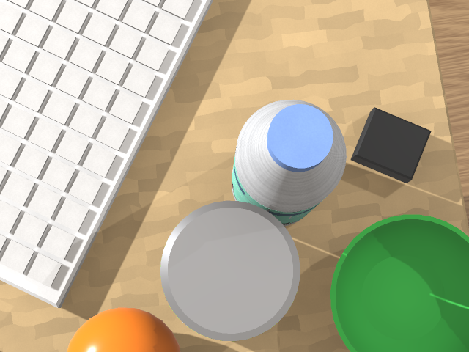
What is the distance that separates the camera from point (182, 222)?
19.77 inches

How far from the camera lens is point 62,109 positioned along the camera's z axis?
0.600 m

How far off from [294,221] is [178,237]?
0.343 ft

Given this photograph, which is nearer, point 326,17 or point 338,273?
point 338,273

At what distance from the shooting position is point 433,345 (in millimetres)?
593

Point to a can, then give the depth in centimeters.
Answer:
(230, 270), 49.7 centimeters

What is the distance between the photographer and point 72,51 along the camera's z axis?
608 mm

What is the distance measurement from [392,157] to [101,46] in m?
0.199

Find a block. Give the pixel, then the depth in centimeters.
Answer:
(390, 145), 59.9 centimeters

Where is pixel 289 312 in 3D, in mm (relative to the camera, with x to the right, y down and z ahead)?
(35, 87, 604)

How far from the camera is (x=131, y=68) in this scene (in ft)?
1.983

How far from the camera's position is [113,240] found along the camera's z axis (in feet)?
1.992

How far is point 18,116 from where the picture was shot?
599mm

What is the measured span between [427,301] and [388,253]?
0.040m

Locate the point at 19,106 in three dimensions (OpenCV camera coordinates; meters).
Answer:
(-0.137, -0.044, 0.603)

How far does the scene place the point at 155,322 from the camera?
557 mm

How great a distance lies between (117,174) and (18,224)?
6.9cm
